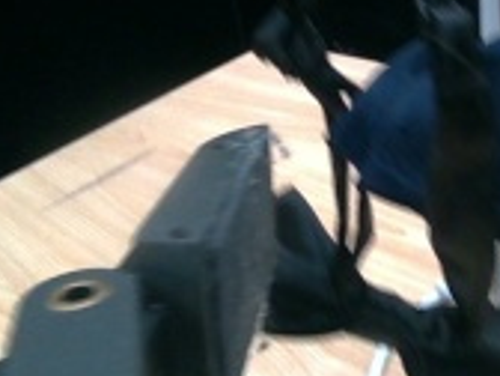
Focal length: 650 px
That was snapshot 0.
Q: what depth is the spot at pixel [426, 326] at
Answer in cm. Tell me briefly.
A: Somewhere near 17.5 centimeters.
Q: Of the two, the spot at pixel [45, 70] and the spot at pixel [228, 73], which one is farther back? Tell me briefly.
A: The spot at pixel [45, 70] sits farther back.
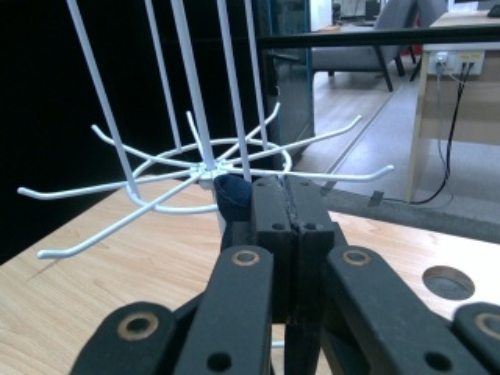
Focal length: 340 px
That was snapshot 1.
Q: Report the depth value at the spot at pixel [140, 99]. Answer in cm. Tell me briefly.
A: It's 143.9 centimeters away.
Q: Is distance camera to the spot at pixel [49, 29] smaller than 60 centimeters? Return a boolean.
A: false
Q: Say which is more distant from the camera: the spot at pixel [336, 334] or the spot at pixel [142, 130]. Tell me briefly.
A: The spot at pixel [142, 130] is the farther one.
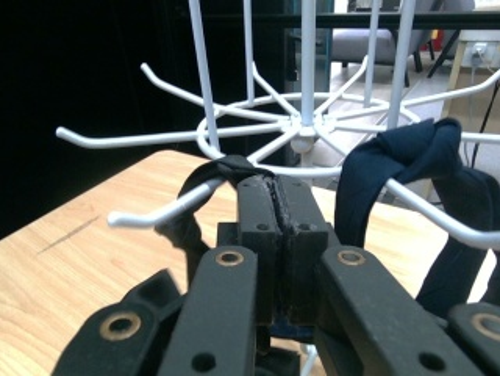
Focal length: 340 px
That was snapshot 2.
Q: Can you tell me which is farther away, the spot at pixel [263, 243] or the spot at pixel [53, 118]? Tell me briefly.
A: It's the spot at pixel [53, 118].
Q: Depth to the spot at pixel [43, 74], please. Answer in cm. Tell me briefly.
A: 100.7 centimeters or so.
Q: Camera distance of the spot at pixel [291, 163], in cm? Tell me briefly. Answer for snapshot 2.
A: Estimated at 172.8 centimeters.
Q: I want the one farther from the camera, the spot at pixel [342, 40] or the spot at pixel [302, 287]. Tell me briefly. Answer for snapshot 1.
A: The spot at pixel [342, 40] is farther.
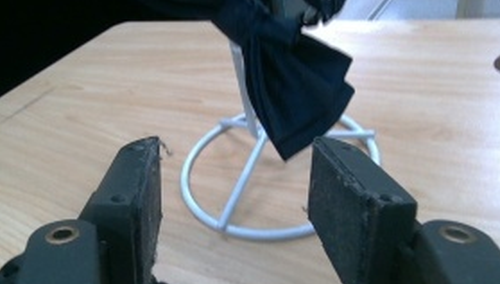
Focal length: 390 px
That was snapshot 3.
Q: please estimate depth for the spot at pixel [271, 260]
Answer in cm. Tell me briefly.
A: 21.7 centimeters, roughly.
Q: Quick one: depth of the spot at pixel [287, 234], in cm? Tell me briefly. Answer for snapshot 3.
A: Estimated at 22.5 centimeters.
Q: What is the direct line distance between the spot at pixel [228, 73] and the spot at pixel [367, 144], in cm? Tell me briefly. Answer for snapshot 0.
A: That's roughly 48.6 centimeters.
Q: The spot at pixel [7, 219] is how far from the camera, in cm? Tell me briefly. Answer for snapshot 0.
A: Close to 47.5 centimeters.
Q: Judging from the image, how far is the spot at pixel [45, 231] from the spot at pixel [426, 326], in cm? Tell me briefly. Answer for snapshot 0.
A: Approximately 32.7 centimeters.
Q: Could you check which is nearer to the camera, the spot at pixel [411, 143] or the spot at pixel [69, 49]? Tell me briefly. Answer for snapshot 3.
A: That's the spot at pixel [411, 143].
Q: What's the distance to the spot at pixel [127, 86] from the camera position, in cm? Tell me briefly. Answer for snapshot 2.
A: Looks like 128.2 centimeters.
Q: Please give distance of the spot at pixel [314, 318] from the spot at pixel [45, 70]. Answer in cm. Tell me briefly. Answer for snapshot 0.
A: I get 110.9 centimeters.
